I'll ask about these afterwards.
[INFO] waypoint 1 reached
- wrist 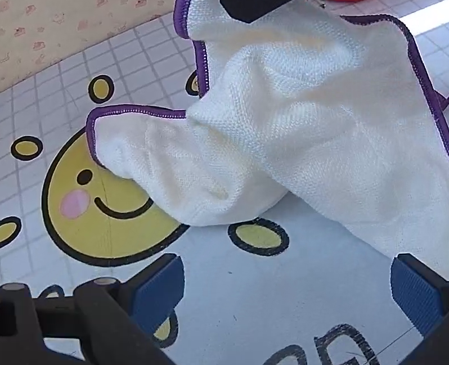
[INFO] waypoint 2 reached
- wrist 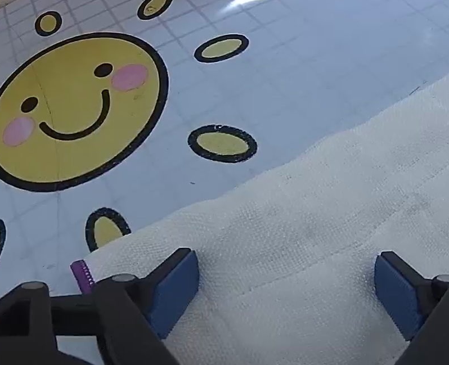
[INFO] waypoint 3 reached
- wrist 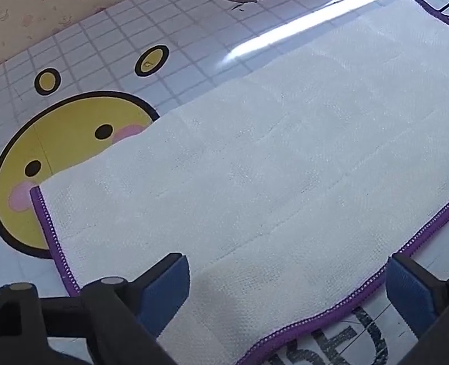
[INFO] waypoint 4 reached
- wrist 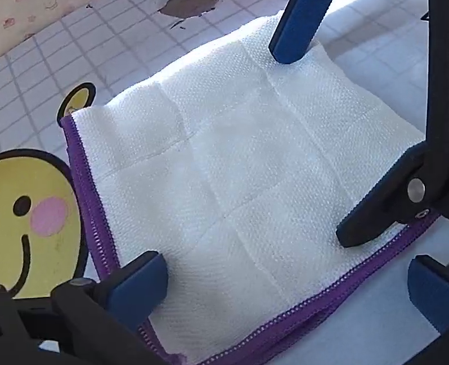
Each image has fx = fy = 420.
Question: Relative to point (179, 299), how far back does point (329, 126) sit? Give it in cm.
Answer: ~2.5 cm

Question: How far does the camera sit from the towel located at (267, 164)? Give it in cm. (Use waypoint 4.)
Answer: ~17.3 cm

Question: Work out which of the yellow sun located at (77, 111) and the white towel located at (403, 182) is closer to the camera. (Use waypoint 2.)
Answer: the white towel

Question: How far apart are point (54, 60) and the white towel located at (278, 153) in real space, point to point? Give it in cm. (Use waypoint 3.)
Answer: ~20.0 cm

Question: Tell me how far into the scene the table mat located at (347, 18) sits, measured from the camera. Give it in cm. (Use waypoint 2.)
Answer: ~24.5 cm

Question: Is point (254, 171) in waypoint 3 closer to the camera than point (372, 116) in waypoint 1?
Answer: no

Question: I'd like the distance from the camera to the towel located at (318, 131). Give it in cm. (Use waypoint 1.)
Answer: ~17.8 cm

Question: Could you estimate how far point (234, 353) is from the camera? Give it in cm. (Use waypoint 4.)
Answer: ~13.4 cm

